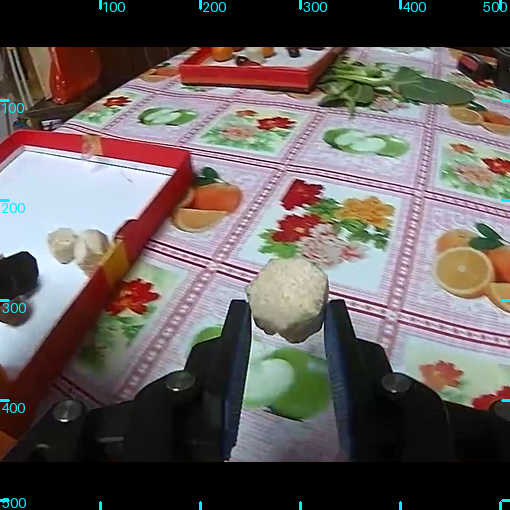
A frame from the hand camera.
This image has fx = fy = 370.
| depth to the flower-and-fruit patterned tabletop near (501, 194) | 0.25 metres |
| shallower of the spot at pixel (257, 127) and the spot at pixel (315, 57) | the spot at pixel (257, 127) |
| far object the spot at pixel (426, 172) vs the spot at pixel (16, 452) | the spot at pixel (426, 172) |
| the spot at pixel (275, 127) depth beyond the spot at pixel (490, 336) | 0.18 metres |
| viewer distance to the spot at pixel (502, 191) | 0.26 metres |
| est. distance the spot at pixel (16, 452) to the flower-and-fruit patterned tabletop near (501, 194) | 0.32 metres |
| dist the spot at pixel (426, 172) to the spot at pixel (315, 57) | 0.29 metres |
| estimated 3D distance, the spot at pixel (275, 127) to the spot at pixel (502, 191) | 0.22 metres |
